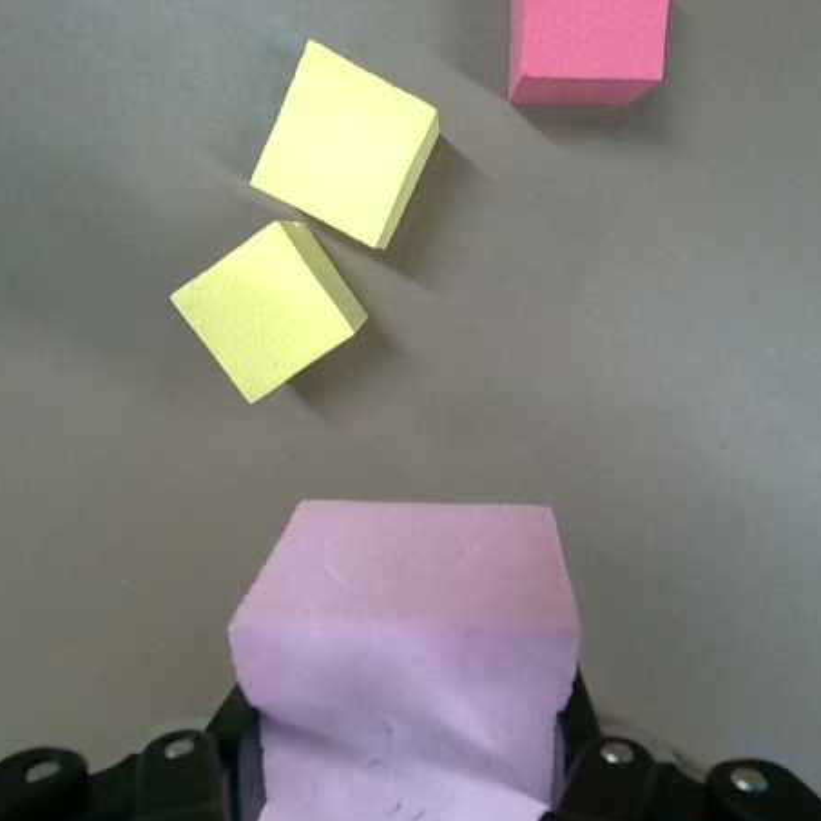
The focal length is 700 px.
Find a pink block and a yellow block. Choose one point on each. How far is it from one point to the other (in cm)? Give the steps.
Pink block: at (405, 635), depth ≈ 12.1 cm
Yellow block: at (352, 140), depth ≈ 29.7 cm
Offset across the image ≈ 16.5 cm
Depth offset = 29.7 - 12.1 = 17.6 cm
Straight-line distance = √(offset across the image² + depth offset²) = √(16.5² + 17.6²) = 24.1 cm
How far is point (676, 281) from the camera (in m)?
0.373
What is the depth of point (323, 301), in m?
0.312
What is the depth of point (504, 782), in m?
0.128
